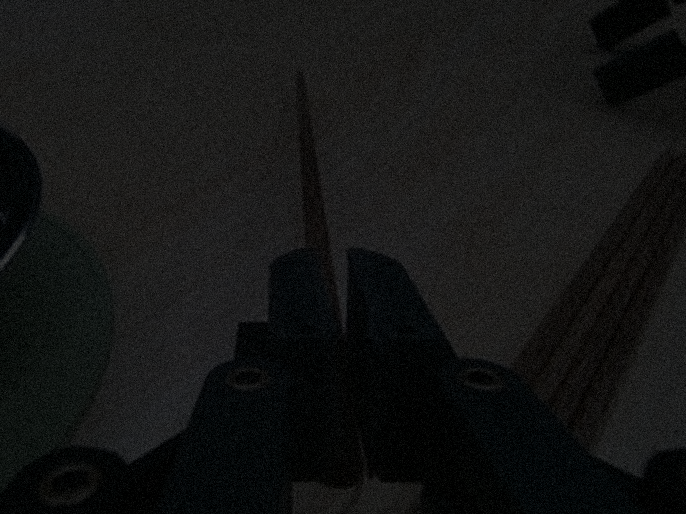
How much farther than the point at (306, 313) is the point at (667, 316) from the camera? 117 mm
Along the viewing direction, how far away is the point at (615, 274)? 211 mm
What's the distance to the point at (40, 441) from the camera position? 136 mm
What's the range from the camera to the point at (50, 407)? 143 mm
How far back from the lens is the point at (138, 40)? 343 mm
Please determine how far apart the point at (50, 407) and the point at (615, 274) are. 200 mm
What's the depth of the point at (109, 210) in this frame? 213 mm
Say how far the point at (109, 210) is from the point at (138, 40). 184 mm
